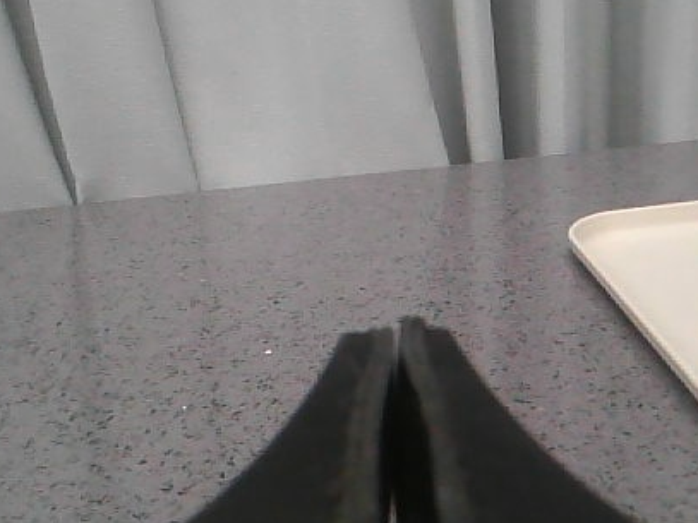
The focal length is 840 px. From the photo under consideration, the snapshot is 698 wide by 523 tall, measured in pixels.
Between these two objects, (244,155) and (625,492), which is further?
(244,155)

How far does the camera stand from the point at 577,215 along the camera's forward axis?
504 millimetres

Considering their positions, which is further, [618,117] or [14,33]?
[618,117]

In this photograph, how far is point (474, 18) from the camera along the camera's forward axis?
60.3 cm

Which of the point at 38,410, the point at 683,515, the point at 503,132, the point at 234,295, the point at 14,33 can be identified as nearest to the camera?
the point at 683,515

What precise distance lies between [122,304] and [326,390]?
1.218 feet

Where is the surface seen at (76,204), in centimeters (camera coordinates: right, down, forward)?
(-20.0, -4.2, 63.1)

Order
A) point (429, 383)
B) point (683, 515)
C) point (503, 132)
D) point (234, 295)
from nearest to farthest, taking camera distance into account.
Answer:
point (429, 383) < point (683, 515) < point (234, 295) < point (503, 132)

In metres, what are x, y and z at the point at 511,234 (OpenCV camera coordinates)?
(0.095, -0.016, 0.486)

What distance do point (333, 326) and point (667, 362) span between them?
0.498ft

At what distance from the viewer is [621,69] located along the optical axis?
65.7 cm

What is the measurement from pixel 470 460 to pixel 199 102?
56.8cm

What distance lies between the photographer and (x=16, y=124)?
0.605 metres

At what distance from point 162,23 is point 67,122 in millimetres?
97

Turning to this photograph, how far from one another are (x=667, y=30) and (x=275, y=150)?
0.311 meters

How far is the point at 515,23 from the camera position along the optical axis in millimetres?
630

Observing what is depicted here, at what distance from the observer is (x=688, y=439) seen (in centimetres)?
28.5

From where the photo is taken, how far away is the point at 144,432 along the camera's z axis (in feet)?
1.083

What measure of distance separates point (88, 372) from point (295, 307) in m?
0.100

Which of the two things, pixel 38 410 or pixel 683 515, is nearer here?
pixel 683 515

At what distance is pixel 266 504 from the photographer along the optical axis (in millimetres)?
73

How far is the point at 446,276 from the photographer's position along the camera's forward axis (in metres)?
0.438

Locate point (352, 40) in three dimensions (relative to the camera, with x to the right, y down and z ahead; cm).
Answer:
(0.2, -16.0, 59.8)
